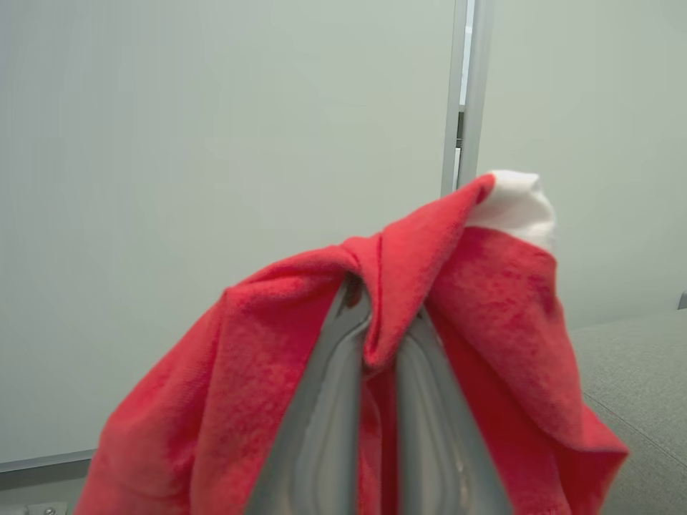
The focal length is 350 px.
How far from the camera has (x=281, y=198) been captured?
2.162 feet

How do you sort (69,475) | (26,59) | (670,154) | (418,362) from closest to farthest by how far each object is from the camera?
(418,362) → (26,59) → (69,475) → (670,154)

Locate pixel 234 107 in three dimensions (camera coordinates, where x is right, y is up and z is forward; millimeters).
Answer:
(-185, 256, 593)

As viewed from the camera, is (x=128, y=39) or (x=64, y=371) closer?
(x=128, y=39)

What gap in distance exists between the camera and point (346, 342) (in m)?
0.075

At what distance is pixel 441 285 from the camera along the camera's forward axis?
0.284ft

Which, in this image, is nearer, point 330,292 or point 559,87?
point 330,292

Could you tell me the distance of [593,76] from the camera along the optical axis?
78.3cm

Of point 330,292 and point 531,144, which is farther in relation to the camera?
point 531,144

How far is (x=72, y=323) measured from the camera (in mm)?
616

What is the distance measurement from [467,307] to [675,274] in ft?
4.907

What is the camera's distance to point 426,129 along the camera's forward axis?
70.5 cm

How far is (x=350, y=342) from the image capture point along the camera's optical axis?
0.074 meters

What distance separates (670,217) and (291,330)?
55.10 inches

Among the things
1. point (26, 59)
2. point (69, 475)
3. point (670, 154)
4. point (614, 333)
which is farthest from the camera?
point (670, 154)

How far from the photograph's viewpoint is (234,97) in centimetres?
58.8

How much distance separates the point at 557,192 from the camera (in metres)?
0.842

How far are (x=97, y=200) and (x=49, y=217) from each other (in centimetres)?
7.5

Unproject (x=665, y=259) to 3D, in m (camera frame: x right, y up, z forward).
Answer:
(1.056, -0.008, 1.055)

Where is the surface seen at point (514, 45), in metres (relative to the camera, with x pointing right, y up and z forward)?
(0.366, 0.458, 0.705)

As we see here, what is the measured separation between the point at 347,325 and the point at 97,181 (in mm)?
643

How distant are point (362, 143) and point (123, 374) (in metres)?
0.623

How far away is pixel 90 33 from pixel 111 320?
0.460 meters
